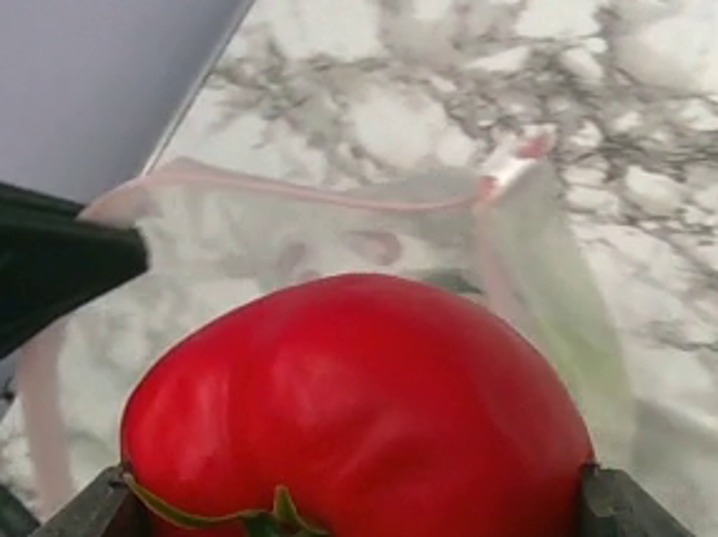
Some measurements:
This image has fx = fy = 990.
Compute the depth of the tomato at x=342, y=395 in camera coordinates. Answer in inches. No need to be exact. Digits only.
5
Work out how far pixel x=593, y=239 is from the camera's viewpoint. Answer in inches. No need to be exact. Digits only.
21
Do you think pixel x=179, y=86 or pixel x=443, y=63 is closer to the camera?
pixel x=443, y=63
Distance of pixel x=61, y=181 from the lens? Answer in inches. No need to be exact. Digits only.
31
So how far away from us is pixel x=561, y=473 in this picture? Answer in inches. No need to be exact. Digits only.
5
